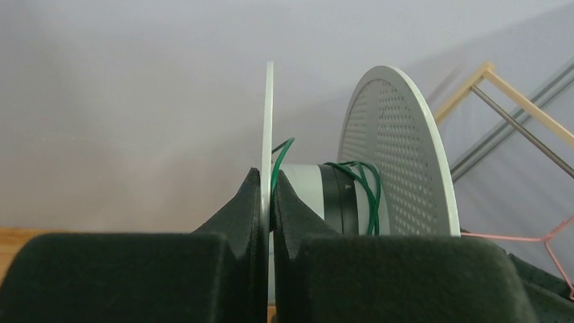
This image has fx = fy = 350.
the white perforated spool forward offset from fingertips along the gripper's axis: 3 cm
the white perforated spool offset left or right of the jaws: Right by 6 cm
